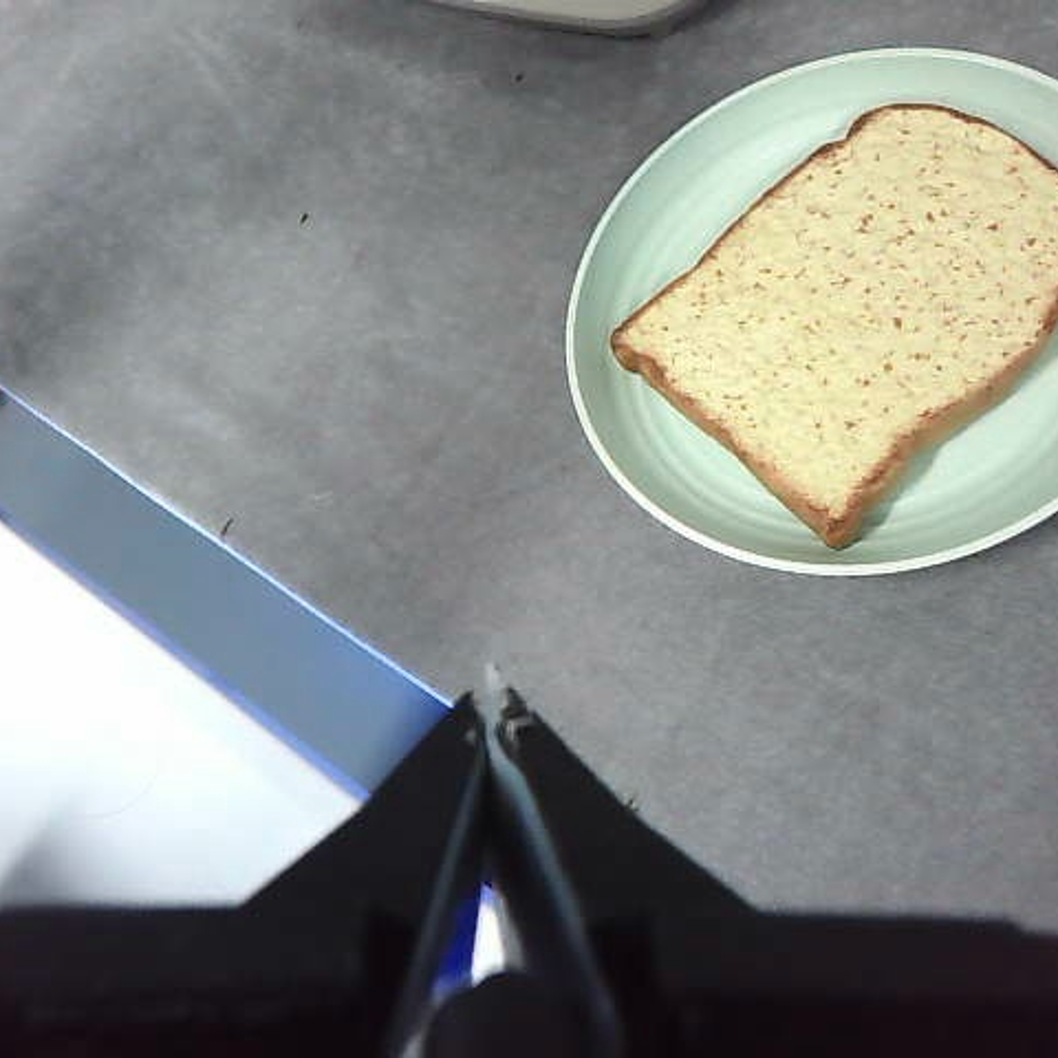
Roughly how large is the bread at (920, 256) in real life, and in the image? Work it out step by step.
Physical size ≈ 14.1 cm
Edge pixels: (725, 443), (1031, 151)
Size in the image = √((1031 - 725)² + (443 - 151)²) = 423 px
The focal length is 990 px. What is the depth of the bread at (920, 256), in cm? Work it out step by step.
Distance from the camera = focal length × physical size / size in the image = 990 × 14.1 / 423 = 33.0 cm
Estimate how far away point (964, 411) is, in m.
0.324
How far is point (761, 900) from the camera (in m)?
0.318
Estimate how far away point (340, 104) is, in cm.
49.3
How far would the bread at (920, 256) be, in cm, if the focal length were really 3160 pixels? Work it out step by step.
Distance from the camera = focal length × physical size / size in the image = 3160 × 14.1 / 423 = 105.3 cm
